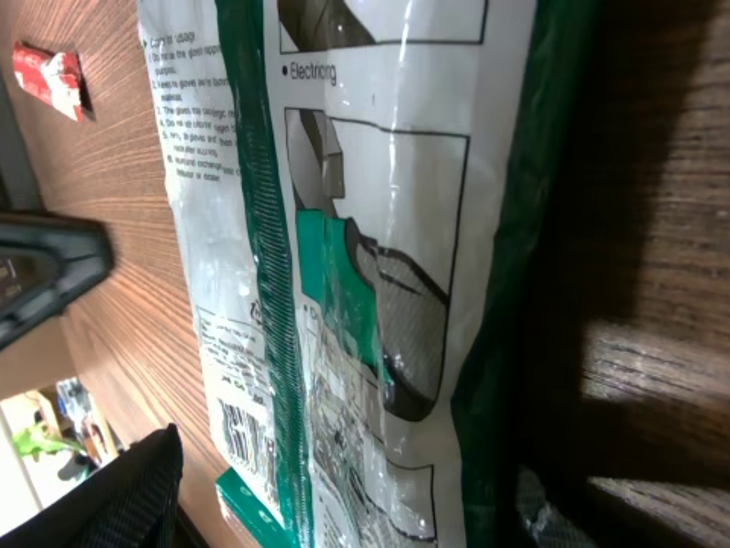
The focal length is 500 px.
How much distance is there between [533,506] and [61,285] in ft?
0.412

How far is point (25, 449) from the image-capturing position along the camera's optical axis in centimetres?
213.6

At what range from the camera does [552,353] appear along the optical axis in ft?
0.267

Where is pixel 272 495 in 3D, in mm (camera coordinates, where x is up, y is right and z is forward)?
(-69, -29, 152)

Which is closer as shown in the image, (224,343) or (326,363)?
(326,363)

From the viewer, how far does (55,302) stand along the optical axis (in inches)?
5.12

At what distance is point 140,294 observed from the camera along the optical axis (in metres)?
0.279

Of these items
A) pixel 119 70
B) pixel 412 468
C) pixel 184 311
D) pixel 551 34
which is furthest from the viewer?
pixel 184 311

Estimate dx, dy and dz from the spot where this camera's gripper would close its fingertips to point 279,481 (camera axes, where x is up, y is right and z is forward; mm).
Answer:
(-28, -20, 51)

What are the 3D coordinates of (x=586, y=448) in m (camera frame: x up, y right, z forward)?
(-0.028, 0.036, 0.082)

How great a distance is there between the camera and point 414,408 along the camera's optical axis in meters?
0.072

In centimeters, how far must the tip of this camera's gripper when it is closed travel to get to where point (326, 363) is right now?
1.7

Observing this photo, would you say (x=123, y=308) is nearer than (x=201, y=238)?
No

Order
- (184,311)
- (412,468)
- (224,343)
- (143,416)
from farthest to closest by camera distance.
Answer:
(143,416), (184,311), (224,343), (412,468)

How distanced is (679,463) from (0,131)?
577mm

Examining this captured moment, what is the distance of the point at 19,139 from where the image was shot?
18.27 inches

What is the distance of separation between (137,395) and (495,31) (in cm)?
41.9

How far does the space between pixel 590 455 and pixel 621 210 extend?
4.1 centimetres

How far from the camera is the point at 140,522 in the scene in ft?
0.246

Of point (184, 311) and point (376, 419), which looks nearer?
point (376, 419)

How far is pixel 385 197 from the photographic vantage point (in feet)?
0.210

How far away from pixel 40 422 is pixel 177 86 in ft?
8.348

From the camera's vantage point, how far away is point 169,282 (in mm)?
229

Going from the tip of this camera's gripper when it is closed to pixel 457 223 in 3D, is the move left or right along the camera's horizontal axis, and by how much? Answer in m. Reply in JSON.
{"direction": "right", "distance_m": 0.017}

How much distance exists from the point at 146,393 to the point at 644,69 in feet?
1.249

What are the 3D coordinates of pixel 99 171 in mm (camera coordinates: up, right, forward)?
(58, -149, 266)

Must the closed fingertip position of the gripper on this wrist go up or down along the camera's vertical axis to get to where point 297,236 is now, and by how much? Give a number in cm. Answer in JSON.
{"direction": "up", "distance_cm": 4.2}
